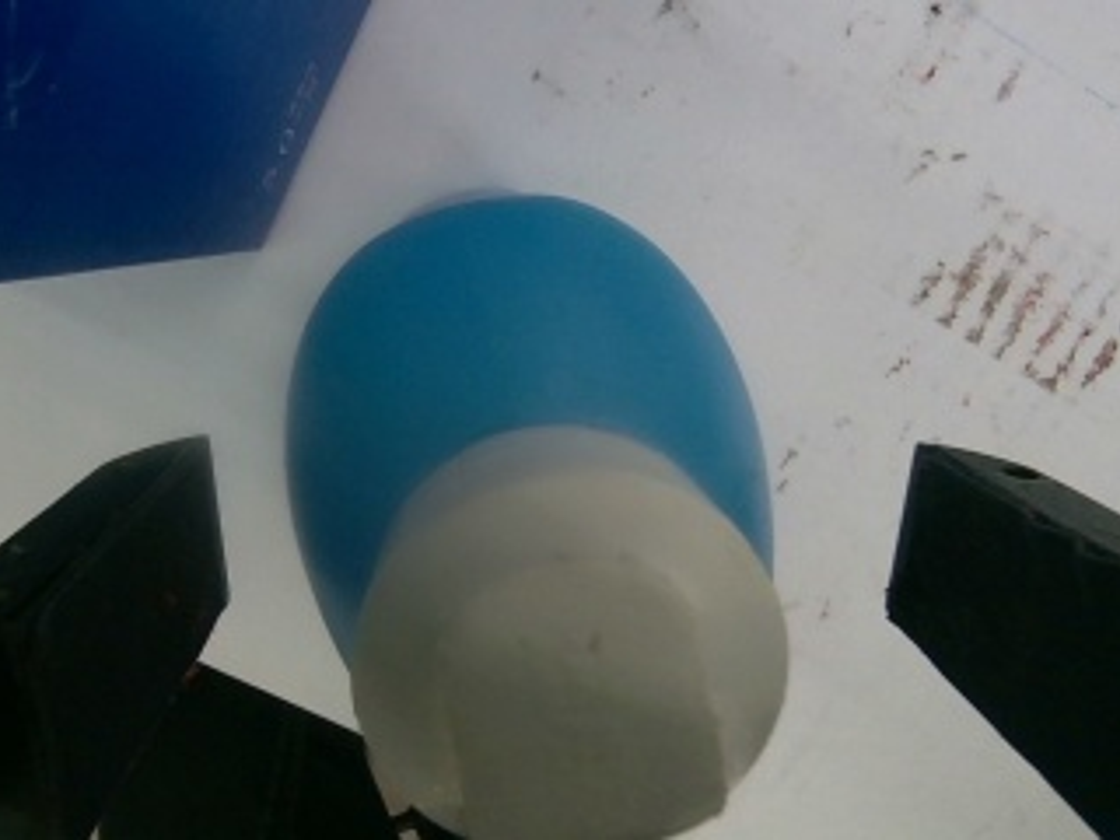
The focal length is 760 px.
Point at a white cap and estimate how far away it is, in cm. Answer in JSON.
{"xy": [568, 663], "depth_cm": 4.6}
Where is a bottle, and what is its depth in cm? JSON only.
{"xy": [526, 481], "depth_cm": 5.4}
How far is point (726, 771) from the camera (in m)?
0.050
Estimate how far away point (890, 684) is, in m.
0.281
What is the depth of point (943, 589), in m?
0.088
